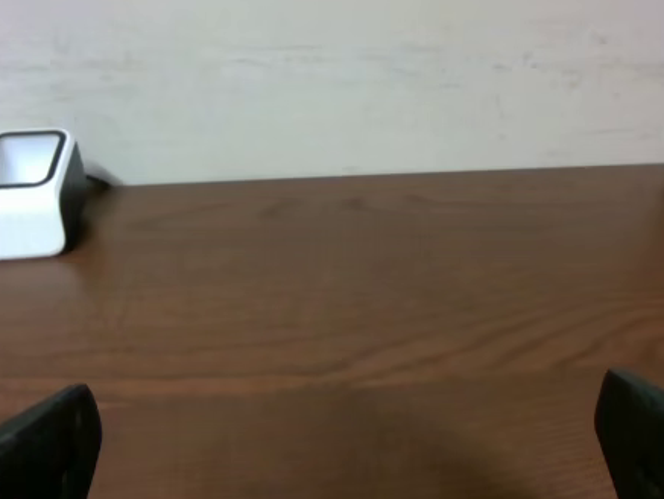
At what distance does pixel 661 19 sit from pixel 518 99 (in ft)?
0.602

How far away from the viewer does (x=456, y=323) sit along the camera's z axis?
0.378m

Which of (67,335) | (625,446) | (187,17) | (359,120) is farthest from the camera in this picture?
(359,120)

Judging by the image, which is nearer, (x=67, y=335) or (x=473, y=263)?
(x=67, y=335)

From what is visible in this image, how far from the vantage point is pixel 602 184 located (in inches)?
23.59

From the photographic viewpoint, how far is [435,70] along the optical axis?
56.6 cm

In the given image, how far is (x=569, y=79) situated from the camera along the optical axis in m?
0.589

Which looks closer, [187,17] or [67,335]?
[67,335]

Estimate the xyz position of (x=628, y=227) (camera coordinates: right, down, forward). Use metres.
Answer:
(0.310, -0.023, 0.509)

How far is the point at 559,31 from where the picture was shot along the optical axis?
1.832 feet

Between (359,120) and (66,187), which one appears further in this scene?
(359,120)

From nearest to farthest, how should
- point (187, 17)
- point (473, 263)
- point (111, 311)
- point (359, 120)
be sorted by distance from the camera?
point (111, 311), point (473, 263), point (187, 17), point (359, 120)

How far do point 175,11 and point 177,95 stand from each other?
3.40 inches

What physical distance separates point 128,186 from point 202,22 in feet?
0.685

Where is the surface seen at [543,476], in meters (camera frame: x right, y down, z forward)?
(0.116, 0.124, 0.268)

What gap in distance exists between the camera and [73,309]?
15.39 inches

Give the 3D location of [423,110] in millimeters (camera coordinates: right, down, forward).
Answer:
(110, -167, 589)

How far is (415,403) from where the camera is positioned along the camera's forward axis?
0.311m

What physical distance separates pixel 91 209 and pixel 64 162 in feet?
0.293

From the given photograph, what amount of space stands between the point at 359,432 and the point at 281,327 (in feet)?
0.355

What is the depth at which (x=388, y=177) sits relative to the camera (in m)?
0.612

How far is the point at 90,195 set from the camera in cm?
56.7

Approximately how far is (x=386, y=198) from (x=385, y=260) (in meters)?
0.130
